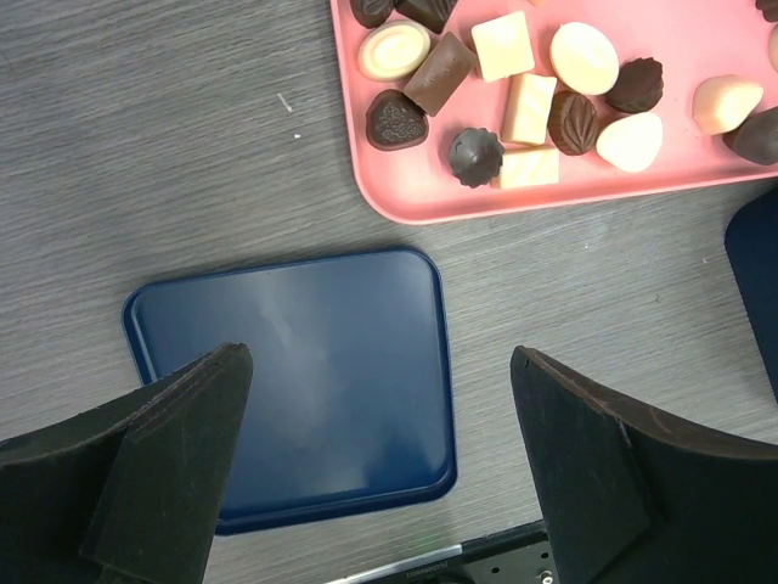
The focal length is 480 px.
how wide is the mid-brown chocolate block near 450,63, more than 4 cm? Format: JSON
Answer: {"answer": false}
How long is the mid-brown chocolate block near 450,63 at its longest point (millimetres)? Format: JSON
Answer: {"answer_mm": 35}
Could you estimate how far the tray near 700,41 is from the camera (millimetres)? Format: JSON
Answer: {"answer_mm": 257}
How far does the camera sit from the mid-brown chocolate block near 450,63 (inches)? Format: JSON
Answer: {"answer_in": 9.2}
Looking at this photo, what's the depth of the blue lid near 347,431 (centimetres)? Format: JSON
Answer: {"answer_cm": 32.1}
